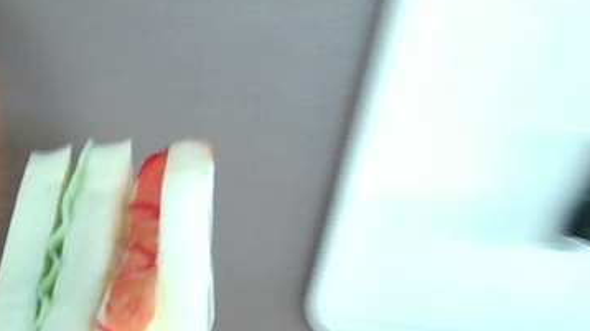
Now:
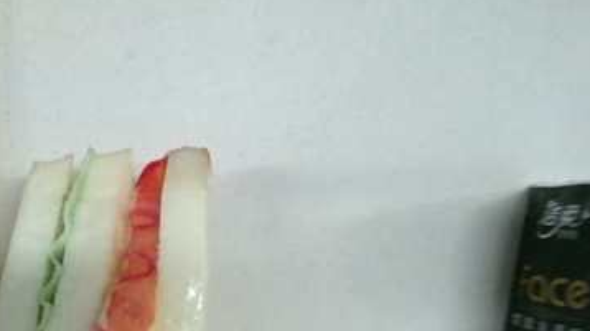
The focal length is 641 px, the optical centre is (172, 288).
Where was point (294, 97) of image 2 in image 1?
[532, 63]
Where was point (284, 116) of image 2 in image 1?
[524, 71]
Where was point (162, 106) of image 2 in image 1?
[468, 54]
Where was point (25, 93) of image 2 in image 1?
[408, 33]
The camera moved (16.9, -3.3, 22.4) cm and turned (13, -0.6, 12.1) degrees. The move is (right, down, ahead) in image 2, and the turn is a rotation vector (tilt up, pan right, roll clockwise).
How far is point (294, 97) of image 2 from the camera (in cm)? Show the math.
Match in image 1: (532, 63)
Lens distortion: small
Corrected for the turn = (532, 63) rotated by (-13, 0.6, -12.1) degrees = (481, 149)
Shift in x = 481 − 294 = 187 px
Pixels from centre = 481 − 172 = 309 px
Depth = (focal length × move right − pixels from centre × move ahead) / shift = (641 × 16.9 − 309 × 22.4) / 187 = (10832.9 − 6921.6) / 187 = 3911.3 / 187 = 20.9 cm
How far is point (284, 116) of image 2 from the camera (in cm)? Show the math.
Match in image 1: (524, 71)
Lens distortion: small
Corrected for the turn = (524, 71) rotated by (-13, 0.6, -12.1) degrees = (476, 158)
Shift in x = 476 − 284 = 192 px
Pixels from centre = 476 − 172 = 304 px
Depth = (focal length × move right − pixels from centre × move ahead) / shift = (641 × 16.9 − 304 × 22.4) / 192 = (10832.9 − 6809.6) / 192 = 4023.3 / 192 = 21.0 cm
